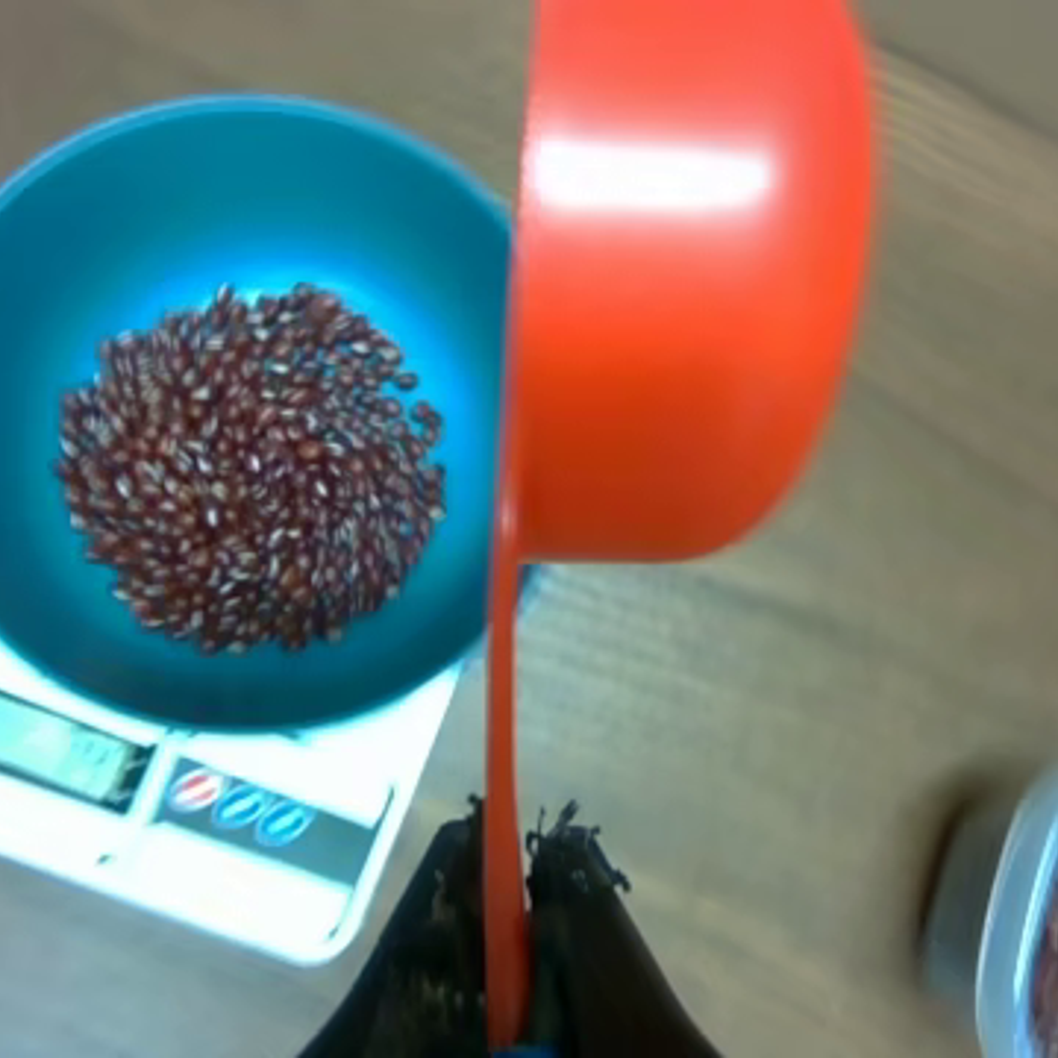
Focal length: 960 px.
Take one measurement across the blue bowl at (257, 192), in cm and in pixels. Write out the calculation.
Actual span ≈ 15.8 cm
Opposite edges: (178, 723), (220, 98)
Span in pixels = √((220 − 178)² + (723 − 98)²) = 626 px
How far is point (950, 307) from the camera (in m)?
0.403
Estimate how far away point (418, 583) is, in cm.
29.4
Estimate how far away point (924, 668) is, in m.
0.371
